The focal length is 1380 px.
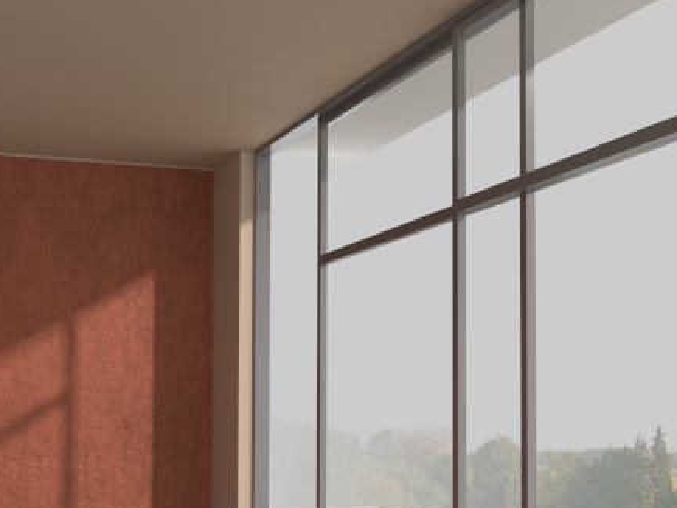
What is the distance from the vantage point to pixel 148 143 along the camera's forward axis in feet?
25.9

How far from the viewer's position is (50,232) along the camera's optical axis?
26.8 feet

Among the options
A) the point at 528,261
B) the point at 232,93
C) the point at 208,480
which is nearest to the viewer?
the point at 528,261

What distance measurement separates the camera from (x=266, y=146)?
7876mm

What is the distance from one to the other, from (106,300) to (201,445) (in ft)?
3.43

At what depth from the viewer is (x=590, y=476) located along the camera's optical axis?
78.1 feet

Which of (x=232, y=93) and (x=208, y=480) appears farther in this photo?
(x=208, y=480)

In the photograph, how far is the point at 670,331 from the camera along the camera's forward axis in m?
23.7

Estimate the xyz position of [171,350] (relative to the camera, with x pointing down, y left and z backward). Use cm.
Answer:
(59, 102, -835)

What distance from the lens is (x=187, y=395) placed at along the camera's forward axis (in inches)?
328

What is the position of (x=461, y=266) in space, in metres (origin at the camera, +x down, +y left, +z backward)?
(0.05, -0.49, -5.44)

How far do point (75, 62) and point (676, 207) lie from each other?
1903cm

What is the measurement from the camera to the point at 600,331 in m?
24.1

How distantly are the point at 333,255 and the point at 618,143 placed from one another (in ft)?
8.87

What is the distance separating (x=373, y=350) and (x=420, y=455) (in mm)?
2137

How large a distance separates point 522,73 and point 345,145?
291cm

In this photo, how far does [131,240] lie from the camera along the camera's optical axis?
8351 mm

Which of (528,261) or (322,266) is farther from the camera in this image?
(322,266)

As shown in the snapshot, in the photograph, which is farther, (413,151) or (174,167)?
(413,151)

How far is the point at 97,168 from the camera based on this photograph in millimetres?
8336

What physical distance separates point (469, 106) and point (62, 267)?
705 inches

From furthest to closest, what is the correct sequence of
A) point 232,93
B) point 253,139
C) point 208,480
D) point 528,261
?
point 208,480 > point 253,139 > point 232,93 > point 528,261

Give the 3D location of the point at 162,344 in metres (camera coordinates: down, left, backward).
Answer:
(0.55, 1.07, -8.33)
